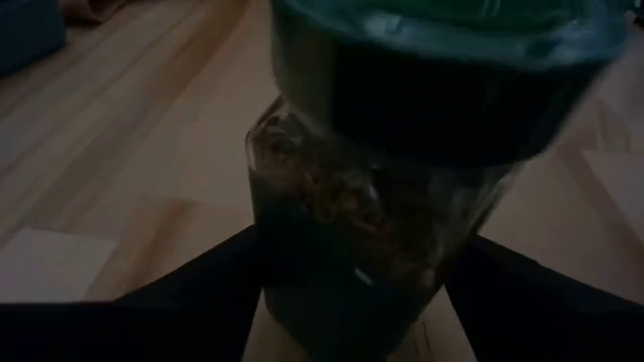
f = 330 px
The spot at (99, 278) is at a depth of 123 millimeters.
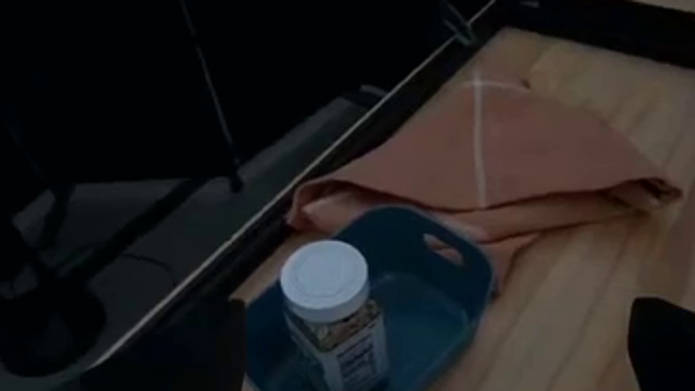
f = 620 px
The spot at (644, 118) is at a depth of 545 millimeters.
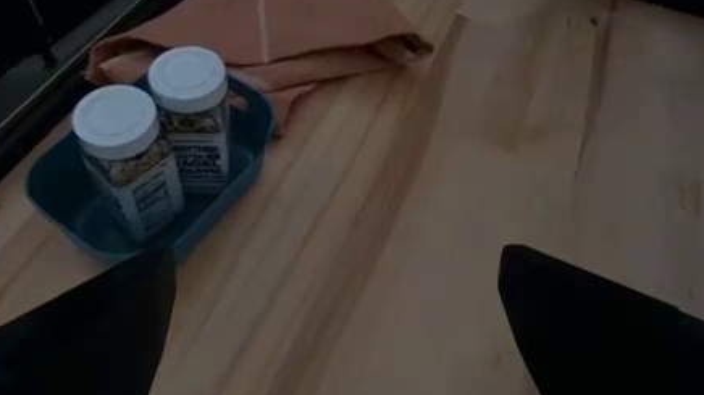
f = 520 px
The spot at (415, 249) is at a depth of 377 millimeters.
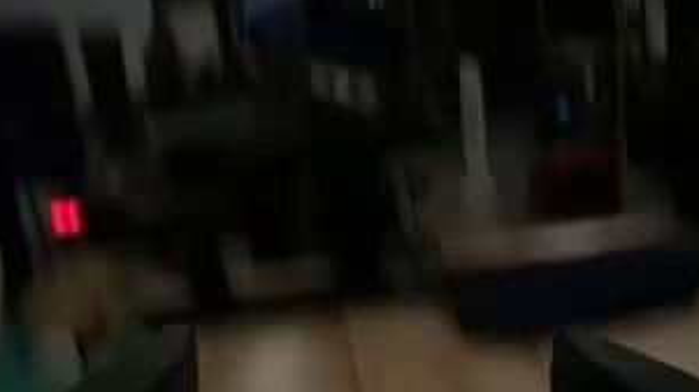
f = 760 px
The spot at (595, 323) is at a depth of 682 millimeters.
